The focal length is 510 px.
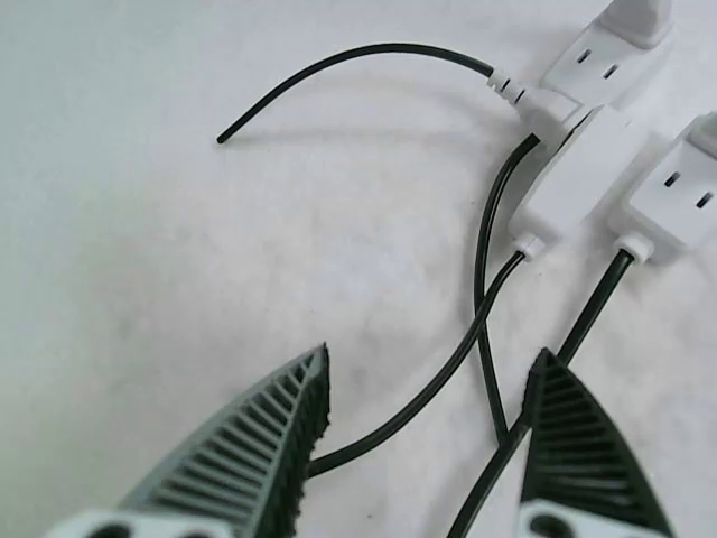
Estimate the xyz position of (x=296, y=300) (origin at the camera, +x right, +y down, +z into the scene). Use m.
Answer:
(-0.018, 0.013, 0.175)

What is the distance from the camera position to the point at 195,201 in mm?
191

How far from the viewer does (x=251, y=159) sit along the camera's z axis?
0.634ft

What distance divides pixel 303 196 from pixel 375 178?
1.07 inches

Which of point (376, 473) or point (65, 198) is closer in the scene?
point (376, 473)

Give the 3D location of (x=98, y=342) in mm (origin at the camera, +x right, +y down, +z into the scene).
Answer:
(-88, 28, 181)

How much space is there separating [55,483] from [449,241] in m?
0.15

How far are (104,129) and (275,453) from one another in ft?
0.56

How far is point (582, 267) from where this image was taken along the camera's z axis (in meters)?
0.16

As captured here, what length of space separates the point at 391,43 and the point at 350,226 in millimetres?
77

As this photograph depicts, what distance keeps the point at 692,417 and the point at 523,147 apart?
0.10 meters

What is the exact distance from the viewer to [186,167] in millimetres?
196

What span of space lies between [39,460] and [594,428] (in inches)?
6.81

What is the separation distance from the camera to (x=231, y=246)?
0.605 feet

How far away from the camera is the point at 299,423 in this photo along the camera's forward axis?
95mm

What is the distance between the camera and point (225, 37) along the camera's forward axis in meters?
0.21

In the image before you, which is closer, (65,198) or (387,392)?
(387,392)

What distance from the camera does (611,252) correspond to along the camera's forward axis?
0.16 meters

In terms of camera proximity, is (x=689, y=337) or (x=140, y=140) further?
(x=140, y=140)

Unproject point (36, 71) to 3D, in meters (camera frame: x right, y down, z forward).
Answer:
(-0.134, -0.083, 0.220)

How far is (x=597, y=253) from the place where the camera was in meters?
0.16
